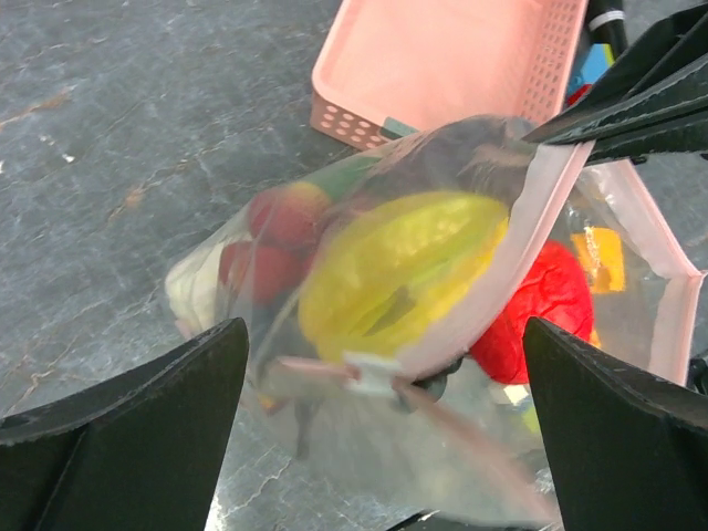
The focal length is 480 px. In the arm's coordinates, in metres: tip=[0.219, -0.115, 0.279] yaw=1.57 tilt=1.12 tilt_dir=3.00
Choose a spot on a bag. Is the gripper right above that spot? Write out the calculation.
Bag: pixel (467, 220)
Spot straight below the gripper: (300, 357)
Gap right in the picture ~ 0.033 m
Gap up in the picture ~ 0.039 m
Picture right, in the arm's axes = (cos(yaw), sin(yaw)) = (cos(1.57), sin(1.57)) = (0.001, 1.000)
Picture up, in the arm's axes = (-sin(yaw), cos(yaw)) = (-1.000, 0.001)
Move = gap right * picture right + gap up * picture up = 0.033 * (0.001, 1.000) + 0.039 * (-1.000, 0.001) = (-0.039, 0.033) m
Target = tip + move = (0.219, -0.115) + (-0.039, 0.033) = (0.180, -0.082) m
Distance to move = sqrt((-0.039)**2 + 0.033**2) = 0.051 m
Lined up (within 0.02 m)? 0.051 >= 0.02, so no
